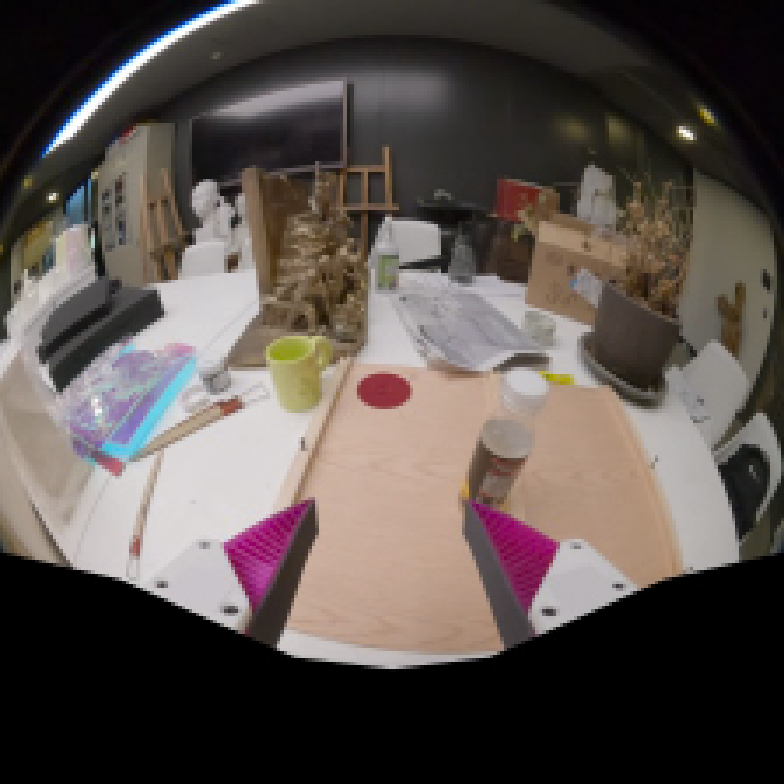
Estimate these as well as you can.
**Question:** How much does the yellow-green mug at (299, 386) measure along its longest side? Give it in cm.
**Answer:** 12.4 centimetres

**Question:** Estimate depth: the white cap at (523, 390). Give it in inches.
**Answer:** 9.8 inches

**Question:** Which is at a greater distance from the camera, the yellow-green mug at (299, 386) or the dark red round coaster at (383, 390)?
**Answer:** The dark red round coaster

